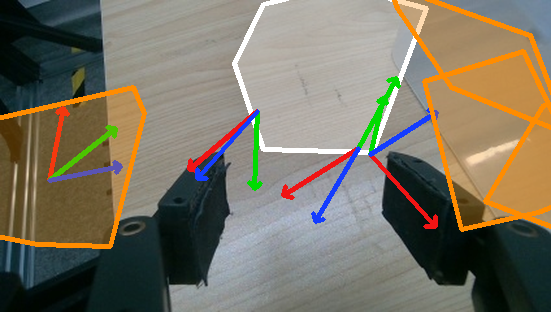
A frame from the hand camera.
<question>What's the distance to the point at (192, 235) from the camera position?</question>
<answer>About 72 millimeters</answer>
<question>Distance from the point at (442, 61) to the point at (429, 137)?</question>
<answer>About 47 millimeters</answer>
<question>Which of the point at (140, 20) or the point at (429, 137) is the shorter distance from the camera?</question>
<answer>The point at (429, 137)</answer>
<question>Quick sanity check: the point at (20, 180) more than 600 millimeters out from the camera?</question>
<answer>Yes</answer>
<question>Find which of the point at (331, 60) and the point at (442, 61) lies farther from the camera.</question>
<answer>The point at (331, 60)</answer>
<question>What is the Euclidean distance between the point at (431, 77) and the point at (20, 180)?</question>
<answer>About 1203 millimeters</answer>
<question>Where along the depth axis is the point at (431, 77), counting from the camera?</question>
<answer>About 171 millimeters</answer>
